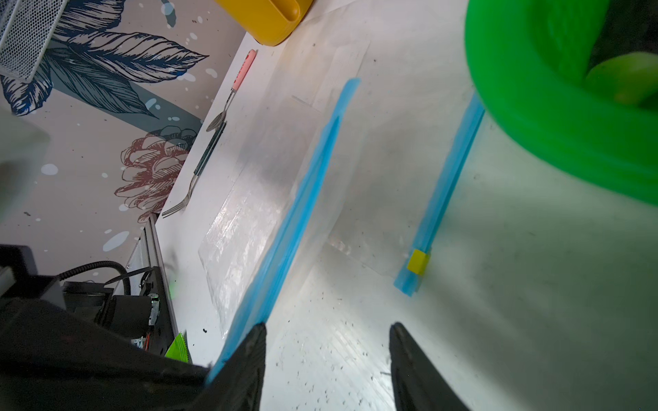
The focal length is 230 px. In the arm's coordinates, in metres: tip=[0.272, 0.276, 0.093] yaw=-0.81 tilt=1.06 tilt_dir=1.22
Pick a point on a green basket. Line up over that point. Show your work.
Green basket: at (531, 40)
Spot straight below the gripper: (405, 329)
Offset right in the picture: about 0.087 m
Offset up in the picture: about 0.077 m
Picture right, in the arm's axes = (cos(yaw), sin(yaw)) = (cos(-0.81), sin(-0.81)) = (0.689, -0.724)
Picture up, in the arm's axes = (-sin(yaw), cos(yaw)) = (0.724, 0.689)
Move = offset right * picture right + offset up * picture up = 0.087 * (0.689, -0.724) + 0.077 * (0.724, 0.689) = (0.116, -0.010) m
Target = tip + move = (0.272, 0.276) + (0.116, -0.010) = (0.388, 0.266) m
Distance to move = sqrt(0.116^2 + (-0.010)^2) = 0.116 m
Already lined up (within 0.02 m)? 0.116 >= 0.02, so no
